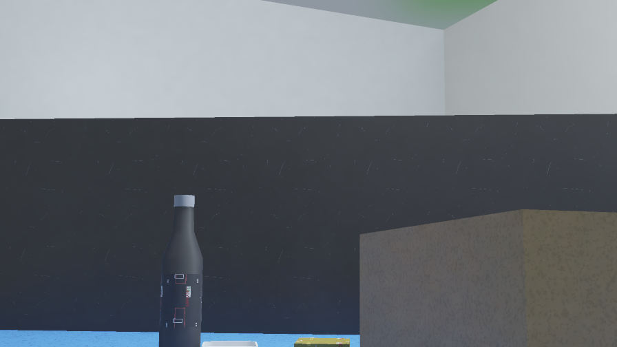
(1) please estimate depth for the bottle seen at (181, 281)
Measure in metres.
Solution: 1.031
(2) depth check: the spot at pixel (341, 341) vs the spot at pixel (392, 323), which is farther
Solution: spot at pixel (341, 341)
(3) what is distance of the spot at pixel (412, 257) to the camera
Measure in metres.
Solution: 0.799
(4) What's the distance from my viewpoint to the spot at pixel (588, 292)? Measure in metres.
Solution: 0.597
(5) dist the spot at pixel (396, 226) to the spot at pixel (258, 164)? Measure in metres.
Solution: 0.305
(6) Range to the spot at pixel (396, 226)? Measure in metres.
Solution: 1.422
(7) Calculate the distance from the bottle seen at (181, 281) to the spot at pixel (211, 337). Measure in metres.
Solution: 0.320
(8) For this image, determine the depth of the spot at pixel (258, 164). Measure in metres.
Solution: 1.460
